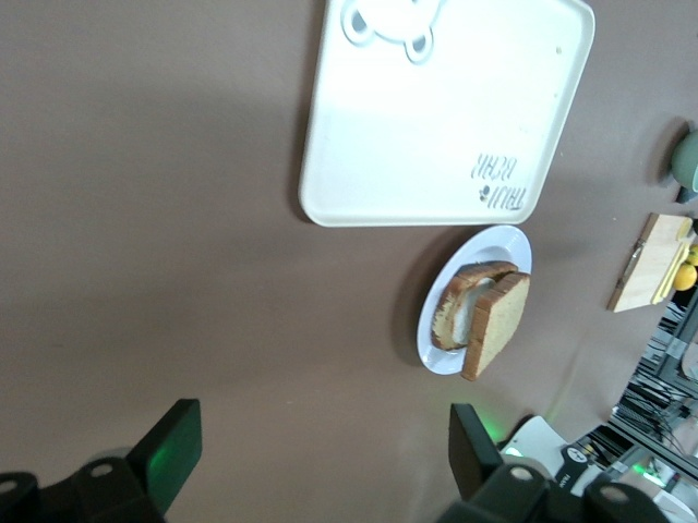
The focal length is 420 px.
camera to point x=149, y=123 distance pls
286 mm
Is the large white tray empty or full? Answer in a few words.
It is empty.
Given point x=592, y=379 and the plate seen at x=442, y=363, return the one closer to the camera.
the plate seen at x=442, y=363
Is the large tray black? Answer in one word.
No
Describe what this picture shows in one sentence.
Black gripper fingers reach over a brown table holding a white plate with slices of bread, a large white tray and a wooden board, with cables and equipment off to the side.
